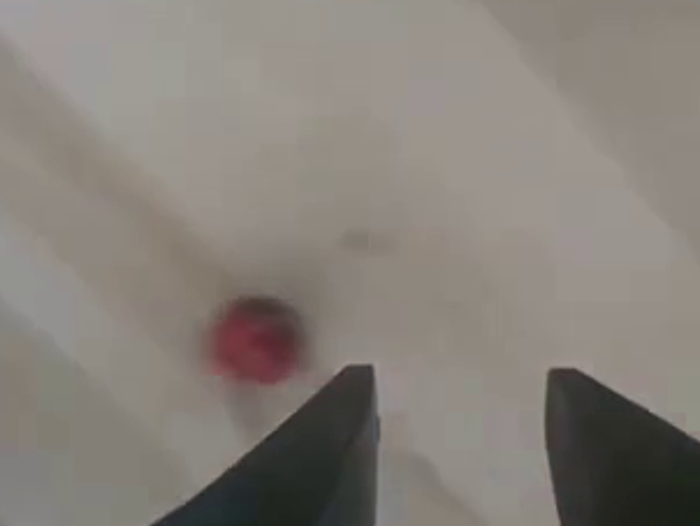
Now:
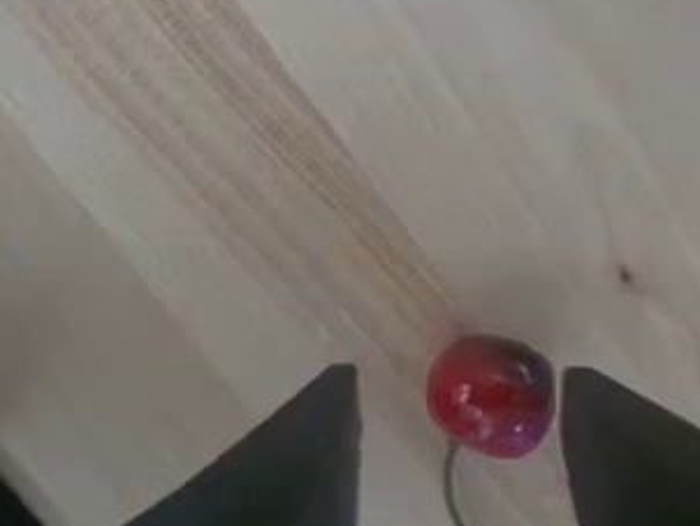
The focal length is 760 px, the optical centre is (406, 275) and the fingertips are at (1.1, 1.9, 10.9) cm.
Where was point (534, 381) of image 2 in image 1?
[290, 325]
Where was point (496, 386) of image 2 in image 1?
[266, 333]
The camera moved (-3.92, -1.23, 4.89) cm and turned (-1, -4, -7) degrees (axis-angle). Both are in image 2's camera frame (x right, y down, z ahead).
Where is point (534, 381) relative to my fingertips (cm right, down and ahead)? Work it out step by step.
In image 1: (290, 325)
Lens distortion: small
With the camera's turn undone = (290, 325) rotated by (1, 4, 7) degrees = (339, 300)
Shift in x = 339 - 534 = -195 px
Pixels from centre = 339 - 406 = -67 px
Depth = (focal length * move right - pixels from centre * move ahead) / shift = (760 * (-3.92) - (-67) * 4.89) / (-195) = (-2979.2 - (-327.63)) / (-195) = -2651.57 / (-195) = 13.6 cm
Right of the camera = (x - centre x) * depth / focal length = (534 - 406) * 13.6 / 760 = 2.3 cm
Down from the camera = (y - centre y) * depth / focal length = (381 - 275) * 13.6 / 760 = 1.9 cm
From the fingertips = (right, down, depth) - fingertips = (2.3, 1.9, 13.6) - (1.1, 1.9, 10.9) = (1.2, 0.0, 2.7) cm
Would the fingertips close on that exact spot? no
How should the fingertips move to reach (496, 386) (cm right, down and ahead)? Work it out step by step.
In image 1: (266, 333)
Lens distortion: small
With the camera's turn undone = (266, 333) rotated by (1, 4, 7) degrees = (315, 305)
Shift in x = 315 - 496 = -181 px
Pixels from centre = 315 - 406 = -91 px
Depth = (focal length * move right - pixels from centre * move ahead) / shift = (760 * (-3.92) - (-91) * 4.89) / (-181) = (-2979.2 - (-444.99)) / (-181) = -2534.21 / (-181) = 14.0 cm
Right of the camera = (x - centre x) * depth / focal length = (496 - 406) * 14.0 / 760 = 1.7 cm
Down from the camera = (y - centre y) * depth / focal length = (386 - 275) * 14.0 / 760 = 2.0 cm
From the fingertips = (right, down, depth) - fingertips = (1.7, 2.0, 14.0) - (1.1, 1.9, 10.9) = (0.6, 0.1, 3.1) cm
Would the fingertips close on that exact spot? no
